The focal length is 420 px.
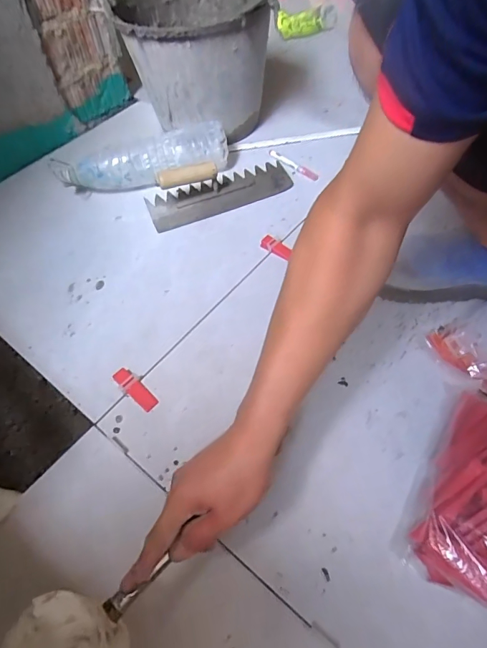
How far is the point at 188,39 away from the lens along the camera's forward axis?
0.686 meters

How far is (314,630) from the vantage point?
0.411m

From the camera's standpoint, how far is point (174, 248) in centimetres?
73.1

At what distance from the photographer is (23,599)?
443 millimetres

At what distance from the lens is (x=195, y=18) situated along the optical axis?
87.9cm

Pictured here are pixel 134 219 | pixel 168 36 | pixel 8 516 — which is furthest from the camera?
pixel 134 219

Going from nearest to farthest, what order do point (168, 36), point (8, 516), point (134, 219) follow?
point (8, 516) < point (168, 36) < point (134, 219)

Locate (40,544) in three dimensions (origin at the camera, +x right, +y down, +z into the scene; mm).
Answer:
(-225, 244, 474)

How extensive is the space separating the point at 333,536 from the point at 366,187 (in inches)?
14.38

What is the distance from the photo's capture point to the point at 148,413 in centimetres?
55.6

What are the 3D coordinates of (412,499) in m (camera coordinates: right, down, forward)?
(0.189, 0.196, 0.467)

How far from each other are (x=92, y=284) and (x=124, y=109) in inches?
22.28

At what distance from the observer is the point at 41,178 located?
884 millimetres

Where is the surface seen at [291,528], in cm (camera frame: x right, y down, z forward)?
(5.3, 22.4, 46.4)

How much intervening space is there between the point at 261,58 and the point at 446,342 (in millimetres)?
618

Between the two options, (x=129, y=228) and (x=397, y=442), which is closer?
(x=397, y=442)

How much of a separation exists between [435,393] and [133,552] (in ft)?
1.348

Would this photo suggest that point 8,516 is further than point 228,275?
No

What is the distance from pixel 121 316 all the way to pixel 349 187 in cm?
44.5

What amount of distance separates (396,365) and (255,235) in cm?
32.7

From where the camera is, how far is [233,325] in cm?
62.3

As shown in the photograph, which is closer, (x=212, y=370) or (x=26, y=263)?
(x=212, y=370)

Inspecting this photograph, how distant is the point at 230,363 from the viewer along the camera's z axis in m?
0.579
